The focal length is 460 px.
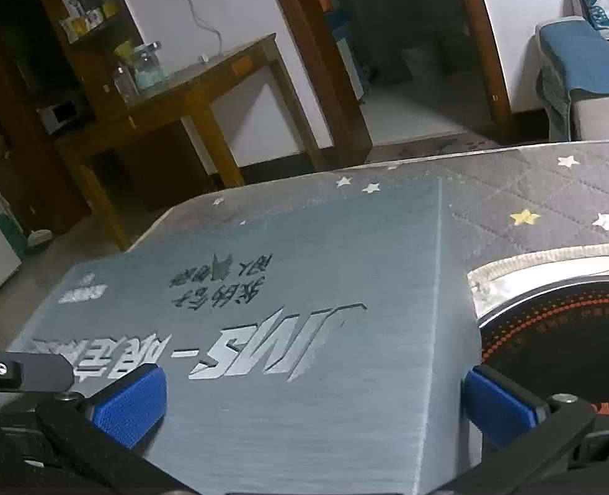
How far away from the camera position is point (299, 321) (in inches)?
5.66

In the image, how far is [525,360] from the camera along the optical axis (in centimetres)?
24.5

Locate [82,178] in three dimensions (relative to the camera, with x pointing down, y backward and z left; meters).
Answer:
(-0.286, -1.736, 0.919)

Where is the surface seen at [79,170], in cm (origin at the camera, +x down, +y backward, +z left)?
(-31.9, -171.2, 92.1)

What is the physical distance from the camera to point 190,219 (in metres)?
0.62

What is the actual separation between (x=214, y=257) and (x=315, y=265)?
5.6 cm

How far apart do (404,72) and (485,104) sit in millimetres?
1192

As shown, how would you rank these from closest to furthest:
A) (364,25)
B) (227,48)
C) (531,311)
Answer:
(531,311), (227,48), (364,25)

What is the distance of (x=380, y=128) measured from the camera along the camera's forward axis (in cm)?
258.7

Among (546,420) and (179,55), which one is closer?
(546,420)

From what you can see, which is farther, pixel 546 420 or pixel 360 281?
pixel 360 281

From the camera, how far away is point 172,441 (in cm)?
12.0

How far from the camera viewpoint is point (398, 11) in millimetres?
3277

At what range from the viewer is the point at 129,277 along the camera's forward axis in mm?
222

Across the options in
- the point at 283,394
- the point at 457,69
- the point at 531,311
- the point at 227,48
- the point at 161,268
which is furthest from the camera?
the point at 457,69

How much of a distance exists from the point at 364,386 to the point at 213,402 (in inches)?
1.81

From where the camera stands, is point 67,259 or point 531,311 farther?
point 67,259

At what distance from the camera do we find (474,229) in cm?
36.6

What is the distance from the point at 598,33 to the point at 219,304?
1487mm

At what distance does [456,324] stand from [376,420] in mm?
55

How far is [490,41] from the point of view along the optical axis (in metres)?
1.62

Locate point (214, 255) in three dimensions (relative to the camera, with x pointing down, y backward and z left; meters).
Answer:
(0.004, -0.203, 0.040)

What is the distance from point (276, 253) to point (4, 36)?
3923 mm
